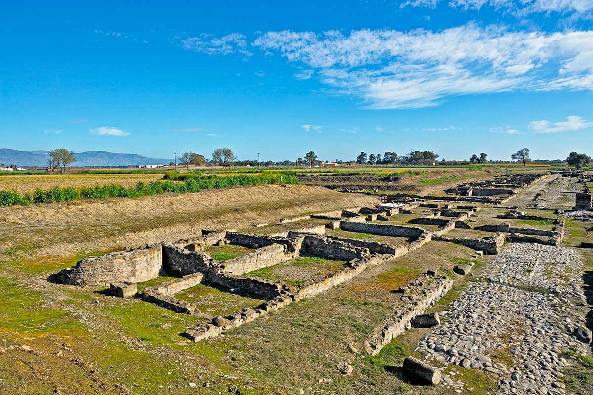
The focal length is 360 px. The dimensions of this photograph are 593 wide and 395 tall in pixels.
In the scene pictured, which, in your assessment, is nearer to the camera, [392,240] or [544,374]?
[544,374]

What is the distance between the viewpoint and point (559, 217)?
30.8m

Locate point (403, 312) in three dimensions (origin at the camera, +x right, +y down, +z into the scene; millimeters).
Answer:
(3241, 3465, 10945)

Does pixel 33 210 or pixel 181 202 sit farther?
pixel 181 202

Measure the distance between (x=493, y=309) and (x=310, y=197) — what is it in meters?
32.8

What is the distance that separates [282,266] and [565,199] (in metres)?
46.0

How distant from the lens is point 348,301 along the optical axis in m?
12.5

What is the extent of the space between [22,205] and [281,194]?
2675cm

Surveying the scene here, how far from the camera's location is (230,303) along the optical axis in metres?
12.5

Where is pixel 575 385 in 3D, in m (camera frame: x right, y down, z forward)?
(6.14, 4.14, 7.99)

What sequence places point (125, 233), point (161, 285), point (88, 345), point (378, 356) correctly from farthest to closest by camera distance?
1. point (125, 233)
2. point (161, 285)
3. point (378, 356)
4. point (88, 345)

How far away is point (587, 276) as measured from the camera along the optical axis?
15.8 m

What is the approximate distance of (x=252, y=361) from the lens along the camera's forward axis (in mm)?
8438

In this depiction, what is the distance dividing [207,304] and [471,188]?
55924 mm

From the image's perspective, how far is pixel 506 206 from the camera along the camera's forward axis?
1634 inches

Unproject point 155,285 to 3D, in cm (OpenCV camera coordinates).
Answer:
(-566, 354, 1457)

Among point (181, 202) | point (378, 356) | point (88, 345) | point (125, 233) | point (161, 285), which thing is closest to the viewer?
point (88, 345)

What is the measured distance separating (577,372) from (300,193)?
40.3 m

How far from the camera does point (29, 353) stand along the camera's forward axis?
6.51 metres

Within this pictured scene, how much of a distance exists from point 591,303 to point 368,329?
8565 mm

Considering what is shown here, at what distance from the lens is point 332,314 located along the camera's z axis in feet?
37.1

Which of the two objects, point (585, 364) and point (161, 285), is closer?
point (585, 364)

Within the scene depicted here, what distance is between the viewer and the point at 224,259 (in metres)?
17.4
